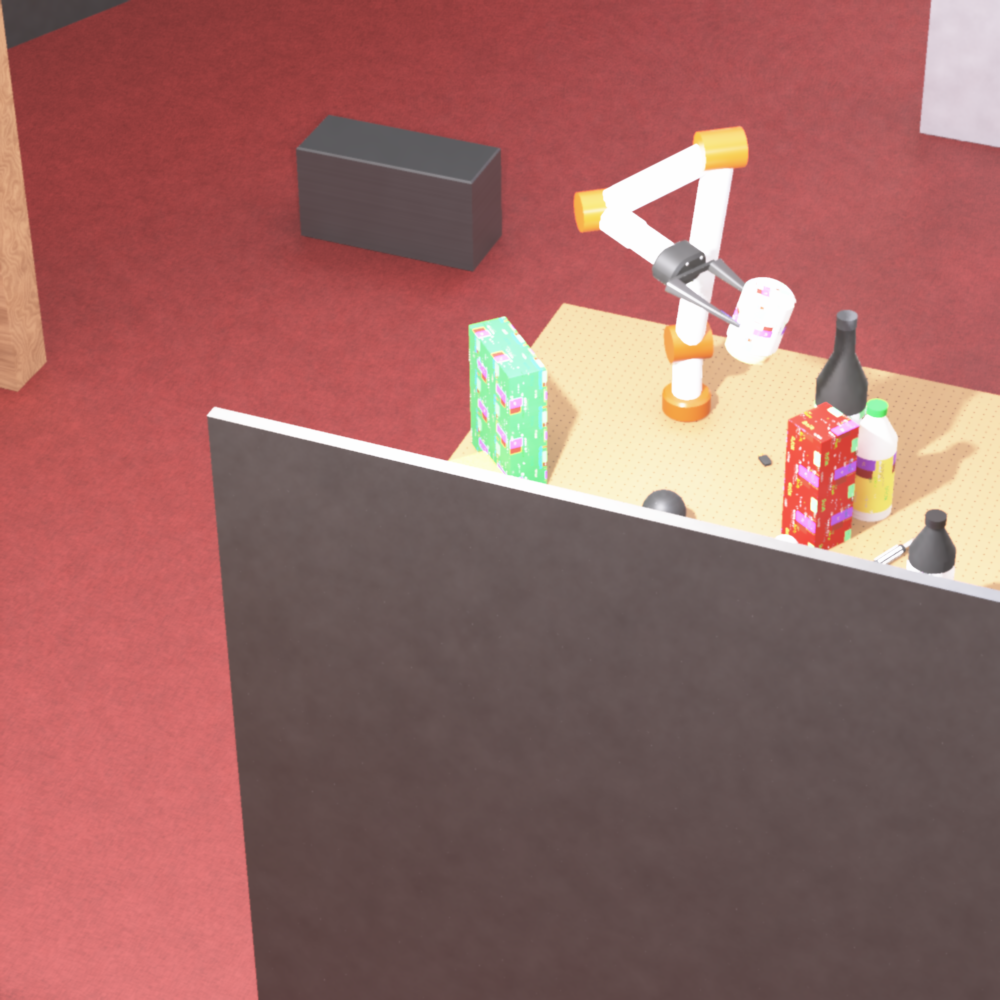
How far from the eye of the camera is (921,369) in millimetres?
5919

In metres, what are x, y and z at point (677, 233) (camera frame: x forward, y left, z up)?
(6.372, -0.401, 0.602)

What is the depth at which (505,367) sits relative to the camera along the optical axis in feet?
13.47

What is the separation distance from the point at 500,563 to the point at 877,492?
0.90 m

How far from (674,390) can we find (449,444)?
1.41 m

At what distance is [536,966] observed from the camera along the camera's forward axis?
3.80 metres

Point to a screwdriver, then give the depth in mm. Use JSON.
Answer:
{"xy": [892, 553], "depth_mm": 4071}

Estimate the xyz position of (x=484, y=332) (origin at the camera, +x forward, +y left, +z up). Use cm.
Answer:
(418.1, 2.3, 24.8)

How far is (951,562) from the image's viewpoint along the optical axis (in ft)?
12.69

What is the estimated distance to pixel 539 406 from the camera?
4137 millimetres

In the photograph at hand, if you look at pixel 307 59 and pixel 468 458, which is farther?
pixel 307 59

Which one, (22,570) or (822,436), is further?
(22,570)

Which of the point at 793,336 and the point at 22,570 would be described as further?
the point at 793,336

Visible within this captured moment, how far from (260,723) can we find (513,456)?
65.3 cm

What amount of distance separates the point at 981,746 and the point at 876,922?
341 mm

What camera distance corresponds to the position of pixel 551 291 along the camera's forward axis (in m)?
6.18

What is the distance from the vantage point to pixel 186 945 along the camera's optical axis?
458.7 cm

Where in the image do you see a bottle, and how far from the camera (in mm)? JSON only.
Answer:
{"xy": [874, 464], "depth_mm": 4096}

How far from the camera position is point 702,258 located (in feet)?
13.10
